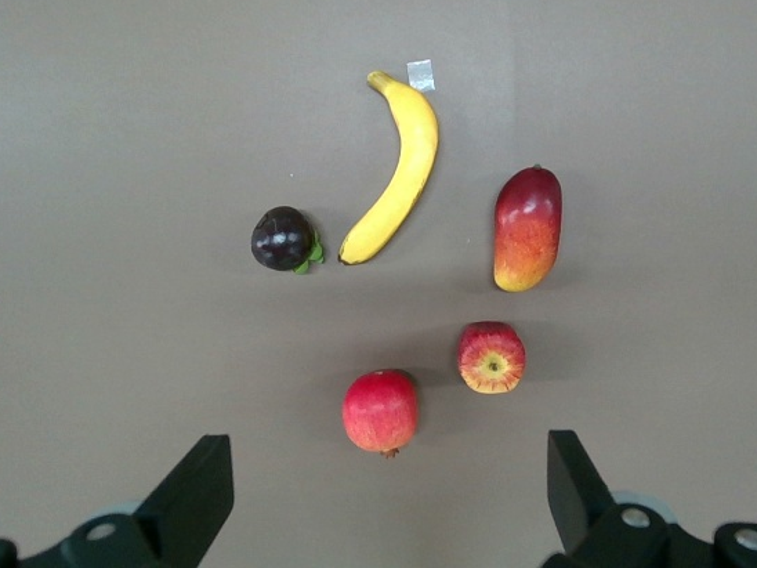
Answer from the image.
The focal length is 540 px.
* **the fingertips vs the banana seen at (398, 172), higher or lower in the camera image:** lower
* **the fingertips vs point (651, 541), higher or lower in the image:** higher
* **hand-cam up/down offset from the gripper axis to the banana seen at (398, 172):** 3.9 inches up
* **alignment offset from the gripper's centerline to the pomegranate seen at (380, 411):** 1.4 inches to the left; 5.1 inches down
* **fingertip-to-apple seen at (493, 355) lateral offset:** 2.9 inches to the right
